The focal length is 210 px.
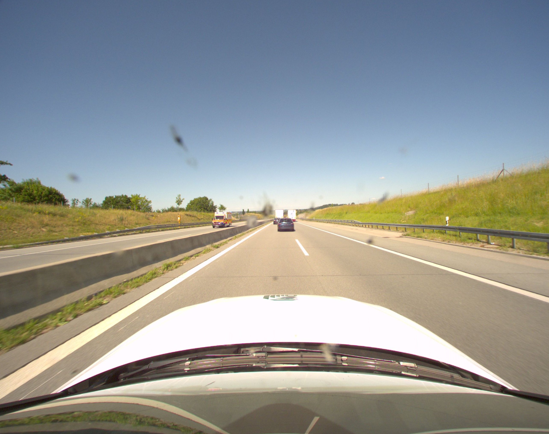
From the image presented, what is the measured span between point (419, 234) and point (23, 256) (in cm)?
2314

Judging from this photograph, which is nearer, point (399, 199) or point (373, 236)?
point (373, 236)

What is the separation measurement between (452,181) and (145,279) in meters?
27.2

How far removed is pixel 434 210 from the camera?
18.8 meters

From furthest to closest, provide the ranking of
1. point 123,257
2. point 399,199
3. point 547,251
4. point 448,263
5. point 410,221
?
point 399,199
point 410,221
point 547,251
point 448,263
point 123,257

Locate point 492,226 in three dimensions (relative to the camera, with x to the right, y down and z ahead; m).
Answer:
(11.64, 0.51, 10.90)

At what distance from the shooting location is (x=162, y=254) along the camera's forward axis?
6844 millimetres

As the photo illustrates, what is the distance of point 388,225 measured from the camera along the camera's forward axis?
68.8 feet

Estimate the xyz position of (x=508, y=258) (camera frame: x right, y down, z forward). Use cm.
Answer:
(810, 142, 706)

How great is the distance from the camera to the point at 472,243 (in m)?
9.94

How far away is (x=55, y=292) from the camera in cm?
365

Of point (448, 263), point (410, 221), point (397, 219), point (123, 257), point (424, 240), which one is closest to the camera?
point (123, 257)

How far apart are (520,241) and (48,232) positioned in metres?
32.4

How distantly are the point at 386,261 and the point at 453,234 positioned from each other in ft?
29.5

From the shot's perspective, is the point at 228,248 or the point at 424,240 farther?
the point at 424,240

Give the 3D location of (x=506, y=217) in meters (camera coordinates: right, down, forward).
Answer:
(12.75, 0.05, 11.19)

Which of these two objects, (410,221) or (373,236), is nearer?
(373,236)

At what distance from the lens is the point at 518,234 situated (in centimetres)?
813

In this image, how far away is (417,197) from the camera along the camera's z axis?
2444 centimetres

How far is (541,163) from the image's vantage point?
13336 mm

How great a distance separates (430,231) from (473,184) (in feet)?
27.7

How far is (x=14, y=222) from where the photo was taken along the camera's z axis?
59.0 feet

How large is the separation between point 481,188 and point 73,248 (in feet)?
94.9
